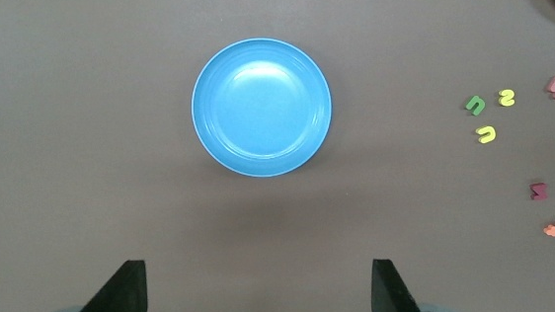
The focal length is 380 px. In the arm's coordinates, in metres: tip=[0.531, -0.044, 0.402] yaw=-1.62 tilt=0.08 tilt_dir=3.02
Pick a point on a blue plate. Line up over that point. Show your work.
Blue plate: pixel (260, 100)
Where the gripper would land: (279, 120)
Error right in the picture ≈ -0.026 m
Error up in the picture ≈ 0.030 m
Picture right, in the arm's axes = (cos(yaw), sin(yaw)) = (cos(-1.62), sin(-1.62)) = (-0.049, -0.999)
Picture up, in the arm's axes = (-sin(yaw), cos(yaw)) = (0.999, -0.049)
Move = error right × picture right + error up × picture up = -0.026 × (-0.049, -0.999) + 0.030 × (0.999, -0.049) = (0.031, 0.025) m
New position = tip + move = (0.531, -0.044) + (0.031, 0.025) = (0.562, -0.019) m
Distance to move = √(0.031² + 0.025²) = 0.040 m
Lined up already (within 0.02 m)? 0.040 ≥ 0.02, so no
